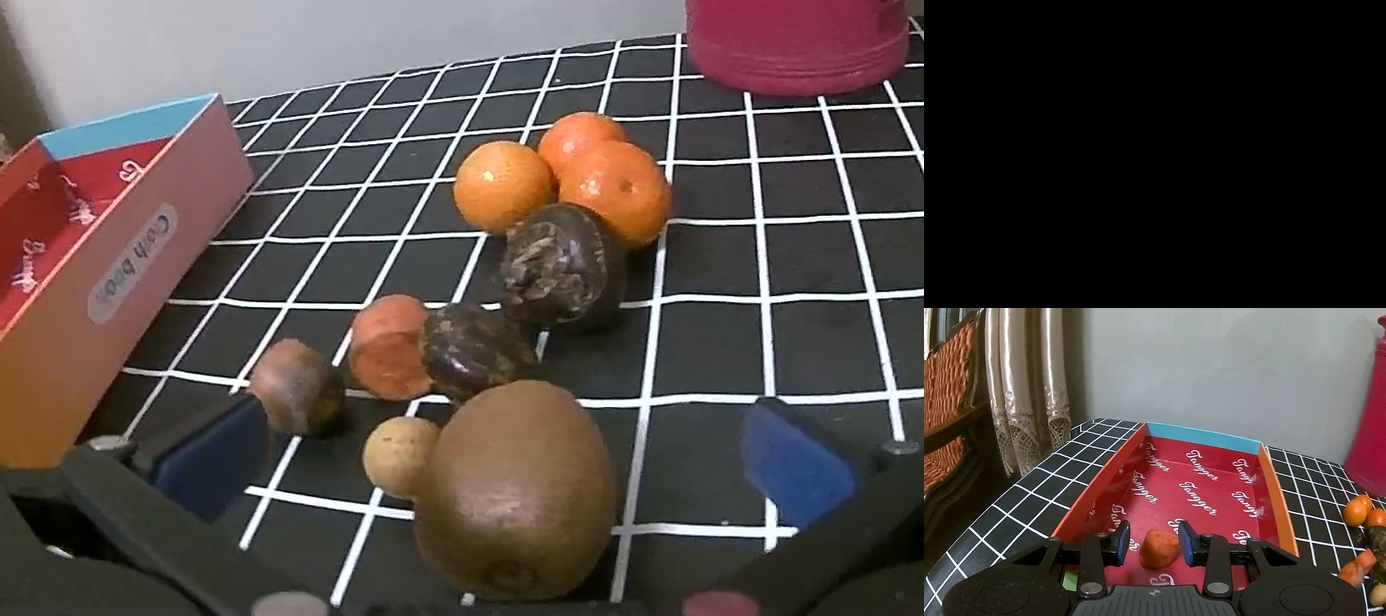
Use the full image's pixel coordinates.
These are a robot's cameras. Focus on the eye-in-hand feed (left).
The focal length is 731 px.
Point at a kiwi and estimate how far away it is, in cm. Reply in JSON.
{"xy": [516, 495], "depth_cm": 15.5}
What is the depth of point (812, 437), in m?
0.10
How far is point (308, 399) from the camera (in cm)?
22.8
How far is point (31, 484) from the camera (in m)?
0.07
